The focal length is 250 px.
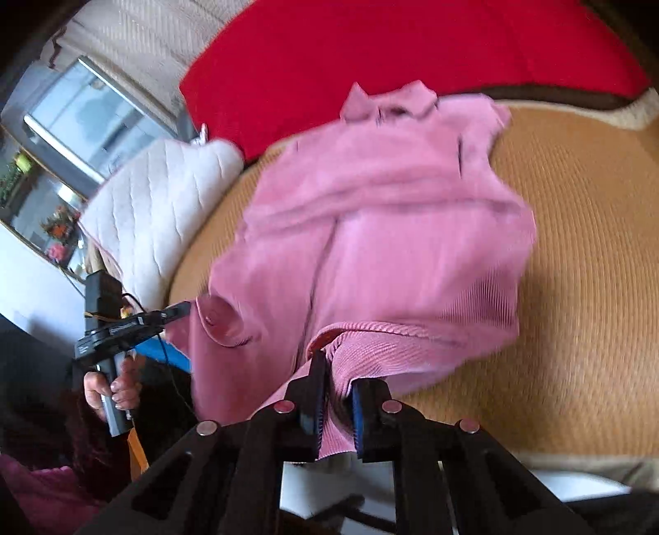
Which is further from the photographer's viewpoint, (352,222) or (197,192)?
(197,192)

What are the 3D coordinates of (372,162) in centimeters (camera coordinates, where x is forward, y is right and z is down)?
(28.4, 4.9, -15.5)

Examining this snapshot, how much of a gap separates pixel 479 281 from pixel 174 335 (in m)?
0.329

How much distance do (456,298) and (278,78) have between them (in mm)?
540

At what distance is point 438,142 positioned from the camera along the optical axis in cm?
26.3

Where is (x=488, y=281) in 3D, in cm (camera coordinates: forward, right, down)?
(16.2, 11.5, -0.5)

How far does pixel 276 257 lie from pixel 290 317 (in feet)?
0.262

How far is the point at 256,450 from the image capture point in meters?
0.057

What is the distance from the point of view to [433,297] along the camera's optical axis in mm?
183

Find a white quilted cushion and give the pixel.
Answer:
(165, 202)

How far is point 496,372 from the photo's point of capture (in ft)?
0.606

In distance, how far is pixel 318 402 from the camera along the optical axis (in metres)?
0.086

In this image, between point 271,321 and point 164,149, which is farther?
point 164,149

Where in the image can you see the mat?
[577, 268]

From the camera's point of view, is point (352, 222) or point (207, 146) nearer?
point (352, 222)

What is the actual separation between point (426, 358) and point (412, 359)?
10 mm

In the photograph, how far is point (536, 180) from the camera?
0.200 metres

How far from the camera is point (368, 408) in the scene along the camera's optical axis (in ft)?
0.266

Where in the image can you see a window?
(82,119)

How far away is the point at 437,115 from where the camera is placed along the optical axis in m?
0.285
